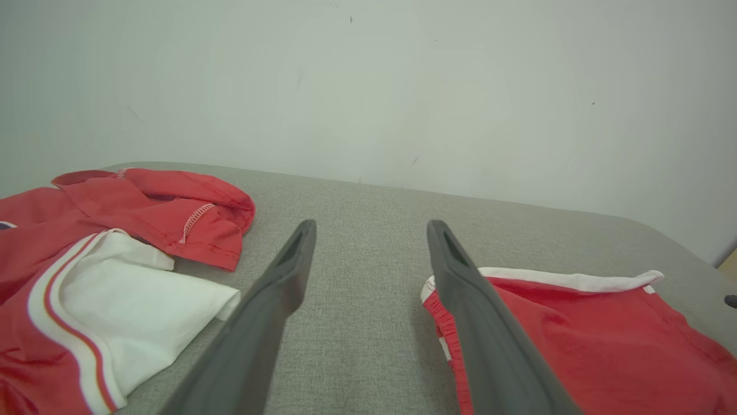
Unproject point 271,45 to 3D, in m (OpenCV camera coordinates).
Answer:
(-0.171, -0.275, 0.500)

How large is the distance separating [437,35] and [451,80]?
0.282ft

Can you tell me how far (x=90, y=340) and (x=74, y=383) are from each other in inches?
0.96

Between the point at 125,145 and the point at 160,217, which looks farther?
the point at 125,145

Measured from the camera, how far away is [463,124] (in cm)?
59.9

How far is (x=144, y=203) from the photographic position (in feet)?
0.862

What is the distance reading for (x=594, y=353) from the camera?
0.200 meters

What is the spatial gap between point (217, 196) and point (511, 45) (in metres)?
0.580

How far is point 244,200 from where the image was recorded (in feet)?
0.961

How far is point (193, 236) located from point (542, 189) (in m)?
0.747

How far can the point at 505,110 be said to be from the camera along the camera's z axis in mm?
595

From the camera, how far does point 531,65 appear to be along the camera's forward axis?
55.5 cm

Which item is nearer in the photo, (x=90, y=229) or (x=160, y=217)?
(x=90, y=229)

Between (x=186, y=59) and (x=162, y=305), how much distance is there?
19.47 inches

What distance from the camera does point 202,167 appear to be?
1.481 feet

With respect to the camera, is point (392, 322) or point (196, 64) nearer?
point (392, 322)

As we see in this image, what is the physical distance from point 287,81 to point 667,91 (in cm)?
84.5

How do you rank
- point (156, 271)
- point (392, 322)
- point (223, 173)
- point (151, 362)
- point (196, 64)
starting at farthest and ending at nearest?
point (196, 64) > point (223, 173) > point (392, 322) > point (156, 271) > point (151, 362)

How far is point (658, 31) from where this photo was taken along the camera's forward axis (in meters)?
0.546

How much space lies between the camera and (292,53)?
508 mm

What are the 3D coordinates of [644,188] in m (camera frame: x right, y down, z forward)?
(0.752, -0.028, 0.729)

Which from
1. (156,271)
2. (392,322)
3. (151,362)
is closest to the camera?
(151,362)

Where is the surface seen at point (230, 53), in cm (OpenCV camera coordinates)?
(-24.6, -26.2, 49.9)
